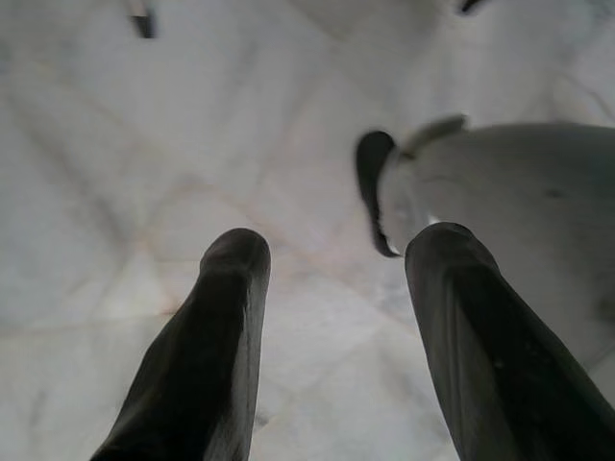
Prompt: Check whether the distance from the camera to pixel (x=418, y=310) is below 39 millimetres. Reply YES or NO.
Response: NO.

Prompt: From pixel (x=135, y=186), how far is pixel (x=319, y=193)? Give it in mm.
Response: 284

Prompt: what depth is pixel (x=135, y=186) at
Give it in mm.
Response: 591

Prompt: what is distance of pixel (x=389, y=270) to the camera
Give it in mm.
Response: 609

Prompt: please estimate depth for pixel (x=316, y=224)
Give it in mm.
Response: 597

Prompt: Depth reading at pixel (x=288, y=361)? Give it in mm.
Response: 647

Prompt: Depth estimate for pixel (x=319, y=193), please. Give it in mm.
Response: 588

Prompt: is pixel (x=222, y=172) further away than 300 millimetres from cam
Reply YES or NO.
Response: YES.

